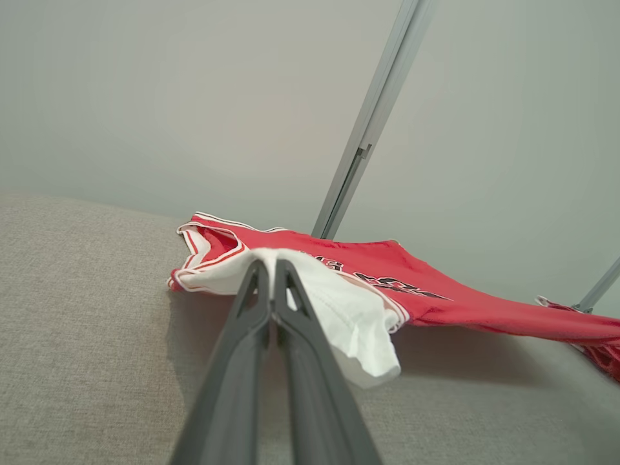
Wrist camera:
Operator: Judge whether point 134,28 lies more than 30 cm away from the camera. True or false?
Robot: true
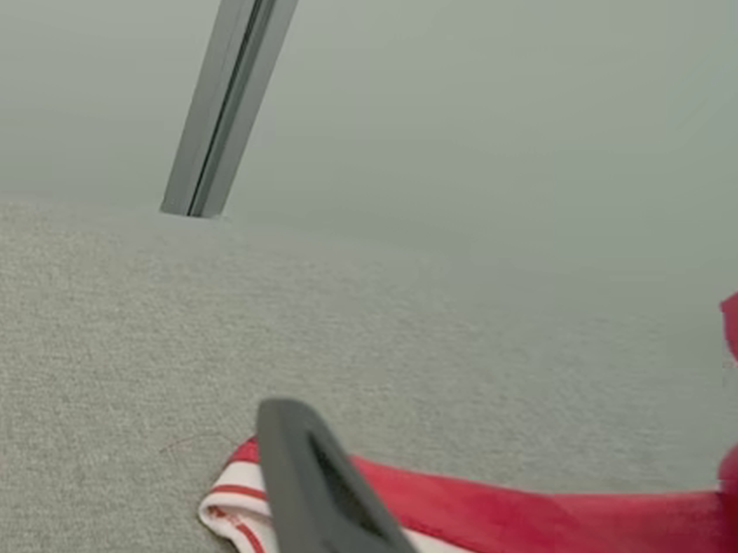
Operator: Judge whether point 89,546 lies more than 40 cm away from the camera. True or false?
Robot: false
